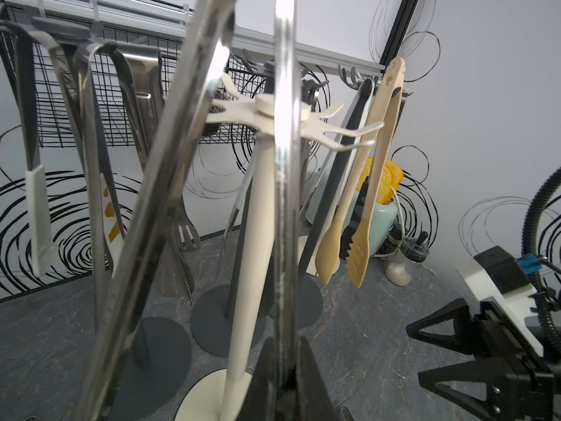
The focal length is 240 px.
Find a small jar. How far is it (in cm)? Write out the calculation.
Position in the image: (406, 266)
Opposite edges: (395, 284), (423, 239)
Apparent span = sqrt((423 - 395)^2 + (284 - 239)^2) = 53 px
Real span ≈ 13.2 cm
Depth = focal length * real span / apparent span = 240 * 13.2 / 53 = 59.8 cm
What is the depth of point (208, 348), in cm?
40.4
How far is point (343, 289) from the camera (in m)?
0.58
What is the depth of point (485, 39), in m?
0.55
